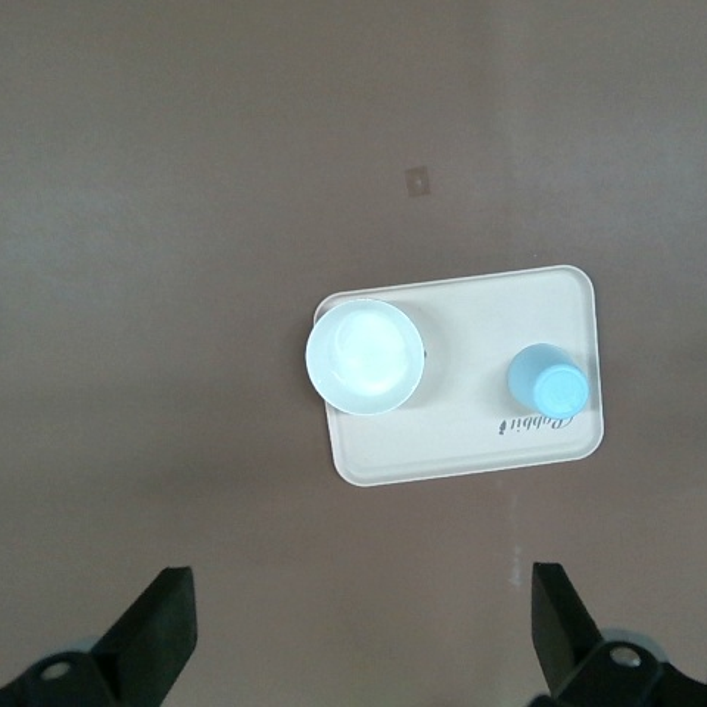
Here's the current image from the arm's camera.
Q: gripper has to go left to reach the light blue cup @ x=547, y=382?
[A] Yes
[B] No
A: B
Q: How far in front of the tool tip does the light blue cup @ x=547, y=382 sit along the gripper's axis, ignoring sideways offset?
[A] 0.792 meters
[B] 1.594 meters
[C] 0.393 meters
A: C
